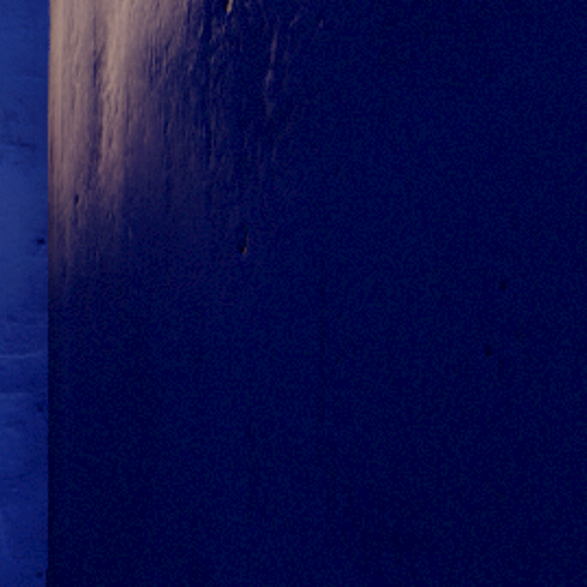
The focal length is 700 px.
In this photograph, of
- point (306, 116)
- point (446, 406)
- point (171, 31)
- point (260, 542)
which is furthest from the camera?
point (171, 31)

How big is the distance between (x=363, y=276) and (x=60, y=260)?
9.96ft

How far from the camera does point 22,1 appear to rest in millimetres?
4217

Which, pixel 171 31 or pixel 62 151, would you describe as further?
pixel 62 151

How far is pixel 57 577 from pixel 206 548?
2575 mm

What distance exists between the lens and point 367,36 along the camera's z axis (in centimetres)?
96

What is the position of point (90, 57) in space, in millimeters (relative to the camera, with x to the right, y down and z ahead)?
(-852, -964, 2878)

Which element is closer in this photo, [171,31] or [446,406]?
[446,406]

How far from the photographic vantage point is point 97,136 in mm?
2706

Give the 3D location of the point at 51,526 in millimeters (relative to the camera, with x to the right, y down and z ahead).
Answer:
(-1424, 1378, 3824)

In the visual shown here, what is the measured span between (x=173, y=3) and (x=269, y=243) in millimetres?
894

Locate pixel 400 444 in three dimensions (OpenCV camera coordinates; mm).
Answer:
(120, 182, 847)

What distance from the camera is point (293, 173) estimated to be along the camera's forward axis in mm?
1134

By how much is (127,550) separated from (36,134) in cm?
296

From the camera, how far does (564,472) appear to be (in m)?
0.64

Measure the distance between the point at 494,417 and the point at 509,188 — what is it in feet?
0.72

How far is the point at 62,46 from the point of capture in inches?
146

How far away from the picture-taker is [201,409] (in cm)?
149

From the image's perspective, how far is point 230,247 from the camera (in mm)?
1369

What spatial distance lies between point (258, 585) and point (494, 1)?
0.94m

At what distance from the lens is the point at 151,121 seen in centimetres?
194

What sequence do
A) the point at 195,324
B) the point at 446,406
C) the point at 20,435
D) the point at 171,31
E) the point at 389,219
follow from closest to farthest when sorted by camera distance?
the point at 446,406, the point at 389,219, the point at 195,324, the point at 171,31, the point at 20,435

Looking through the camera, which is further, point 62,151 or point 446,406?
point 62,151
